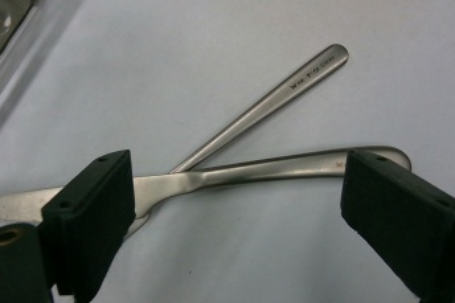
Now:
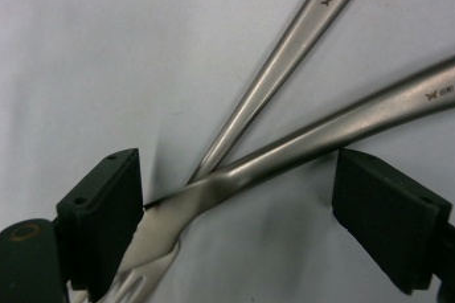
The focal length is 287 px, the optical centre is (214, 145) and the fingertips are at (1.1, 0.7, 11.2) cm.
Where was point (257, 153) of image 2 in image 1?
[225, 166]
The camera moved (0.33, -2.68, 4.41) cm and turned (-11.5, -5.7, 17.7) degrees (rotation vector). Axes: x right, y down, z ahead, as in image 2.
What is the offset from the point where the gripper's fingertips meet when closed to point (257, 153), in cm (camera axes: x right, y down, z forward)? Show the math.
In image 1: (225, 166)
Lens distortion: small
Without the rotation = (225, 166) rotated by (11.5, 5.7, -17.7) degrees = (251, 100)
Parallax in y = 100 − 153 = -53 px
Pixels from centre = 100 − 145 = -45 px
Depth = (focal length × move down − pixels from centre × move ahead) ÷ parallax = (287 × (-2.68) − (-45) × 4.41) ÷ (-53) = (-769.16 − (-198.45)) ÷ (-53) = -570.71 ÷ (-53) = 10.8 cm
Right of the camera = (x − centre x) × depth ÷ focal length = (257 − 214) × 10.8 ÷ 287 = 1.6 cm
Down from the camera = (y − centre y) × depth ÷ focal length = (153 − 145) × 10.8 ÷ 287 = 0.3 cm
Offset = (right, down, depth) − fingertips = (1.6, 0.3, 10.8) − (1.1, 0.7, 11.2) = (0.5, -0.4, -0.4) cm
Would closing now pinch that exact spot? yes
